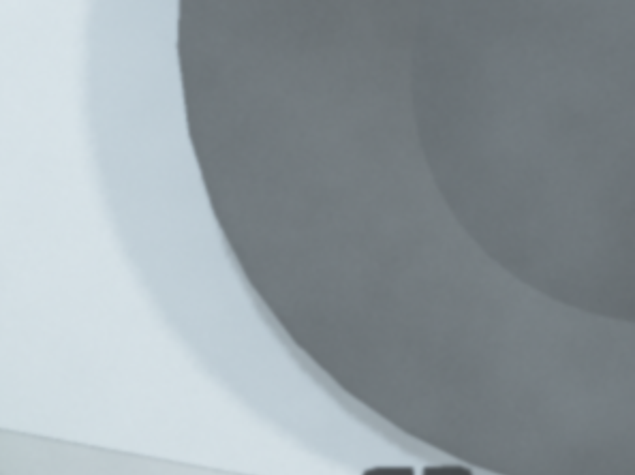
Find which of point x=394, y=315 and point x=565, y=24 lies farther from the camera. Reply in plain English.

Of point x=394, y=315 and point x=565, y=24, the one farther from the camera is point x=394, y=315.

Find the distance between point x=125, y=334 and the camera. Reply in plain English.

Along the camera's viewing axis, point x=125, y=334 is 27.5 cm out.

Looking at this photo, is point x=223, y=101 farther from the camera than point x=150, y=210? True or false?

false

From the camera, how far is point x=556, y=33? Reply in plain English.

The distance between the lens and point x=556, y=33 is 20.9 cm.

Checking: how far is point x=33, y=401 from my camera right now? Reply in plain English.

The picture puts point x=33, y=401 at a depth of 29.3 cm.

Between point x=394, y=315 and point x=223, y=101, what's the distance? Reply in plain English.

The vector from point x=394, y=315 to point x=223, y=101 has a length of 6.6 cm.

